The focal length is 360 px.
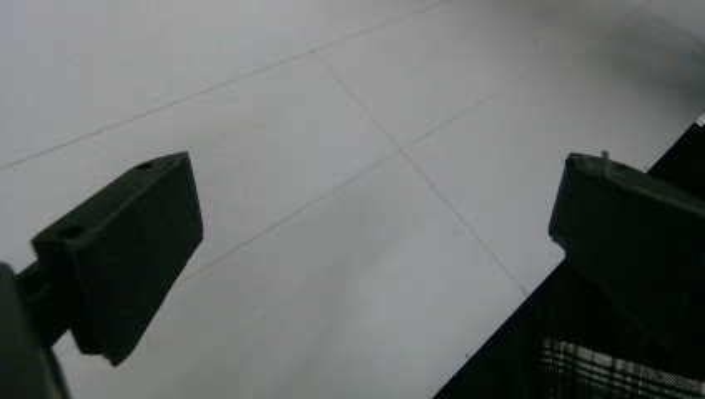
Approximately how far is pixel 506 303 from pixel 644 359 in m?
0.080

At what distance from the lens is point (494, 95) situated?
25.6 cm

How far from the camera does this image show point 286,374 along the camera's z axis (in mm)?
151

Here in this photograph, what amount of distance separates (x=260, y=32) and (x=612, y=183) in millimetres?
229

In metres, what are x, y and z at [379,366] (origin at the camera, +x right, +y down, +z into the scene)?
(0.013, 0.075, 0.160)

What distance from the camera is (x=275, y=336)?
15.7 centimetres

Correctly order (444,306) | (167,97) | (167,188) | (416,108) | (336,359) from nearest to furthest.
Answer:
(167,188) < (336,359) < (444,306) < (167,97) < (416,108)

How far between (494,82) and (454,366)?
19.8 centimetres

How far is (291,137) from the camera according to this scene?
20.7cm

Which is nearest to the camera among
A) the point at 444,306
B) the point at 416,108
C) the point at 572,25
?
the point at 444,306

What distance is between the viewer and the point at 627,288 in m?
0.071

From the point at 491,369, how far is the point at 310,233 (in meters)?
0.111

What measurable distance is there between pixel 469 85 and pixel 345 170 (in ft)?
0.397

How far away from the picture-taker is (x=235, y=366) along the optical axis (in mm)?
149

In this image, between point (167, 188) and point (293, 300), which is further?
point (293, 300)

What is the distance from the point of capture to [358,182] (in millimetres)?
202

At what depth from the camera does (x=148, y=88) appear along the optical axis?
202 mm

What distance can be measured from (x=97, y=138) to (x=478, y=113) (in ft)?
0.745

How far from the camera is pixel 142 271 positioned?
0.220 ft

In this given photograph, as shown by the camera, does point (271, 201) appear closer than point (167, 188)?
No

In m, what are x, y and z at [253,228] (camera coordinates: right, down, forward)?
(-0.048, 0.015, 0.177)

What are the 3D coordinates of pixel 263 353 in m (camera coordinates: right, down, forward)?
(-0.037, 0.066, 0.153)
